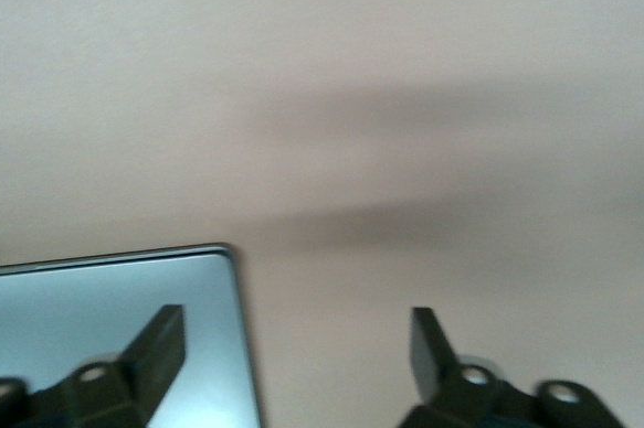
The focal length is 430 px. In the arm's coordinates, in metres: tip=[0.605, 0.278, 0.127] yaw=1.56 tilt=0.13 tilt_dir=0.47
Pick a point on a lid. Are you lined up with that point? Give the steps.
Lid: pixel (95, 308)
Spot straight below the gripper: (300, 210)
Error right in the picture: about -0.140 m
Error up in the picture: about -0.064 m
Picture right, in the arm's axes = (cos(yaw), sin(yaw)) = (cos(1.56), sin(1.56)) = (0.011, 1.000)
Picture up, in the arm's axes = (-sin(yaw), cos(yaw)) = (-1.000, 0.011)
Move = error right * picture right + error up * picture up = -0.140 * (0.011, 1.000) + (-0.064) * (-1.000, 0.011) = (0.062, -0.141) m
New position = tip + move = (0.605, 0.278) + (0.062, -0.141) = (0.667, 0.137) m
Distance to move = sqrt(0.062^2 + (-0.141)^2) = 0.154 m
Lined up (within 0.02 m)? 0.154 >= 0.02, so no
